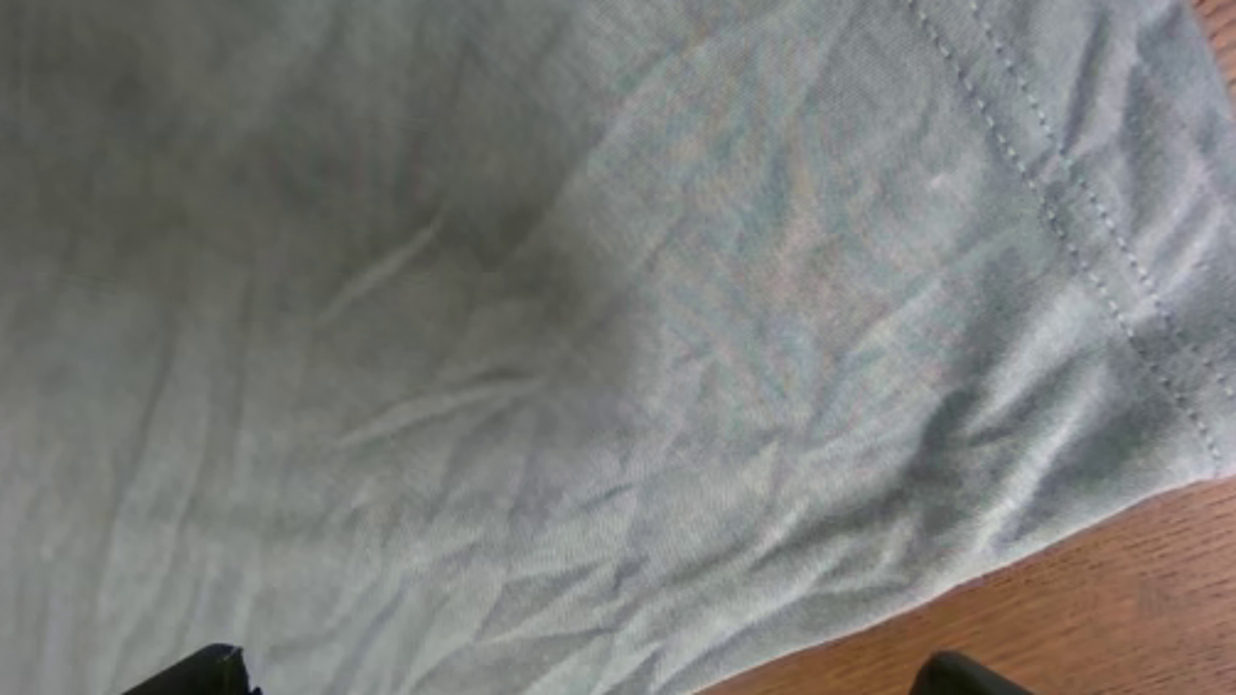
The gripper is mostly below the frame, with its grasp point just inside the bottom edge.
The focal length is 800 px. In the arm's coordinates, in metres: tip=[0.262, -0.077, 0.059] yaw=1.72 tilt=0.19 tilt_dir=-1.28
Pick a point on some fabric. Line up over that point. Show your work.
Fabric: pixel (485, 330)
Going straight down, the gripper lands at: (647, 427)
Offset right in the picture ~ -0.032 m
Offset up in the picture ~ 0.018 m
Picture right, in the arm's axes = (cos(yaw), sin(yaw)) = (cos(1.72), sin(1.72)) = (-0.149, 0.989)
Picture up, in the arm's axes = (-sin(yaw), cos(yaw)) = (-0.989, -0.149)
Move = offset right * picture right + offset up * picture up = -0.032 * (-0.149, 0.989) + 0.018 * (-0.989, -0.149) = (-0.013, -0.034) m
New position = tip + move = (0.262, -0.077) + (-0.013, -0.034) = (0.249, -0.111) m
Length of the move = sqrt((-0.013)**2 + (-0.034)**2) = 0.036 m
Lined up already (within 0.02 m)? 0.036 >= 0.02, so no
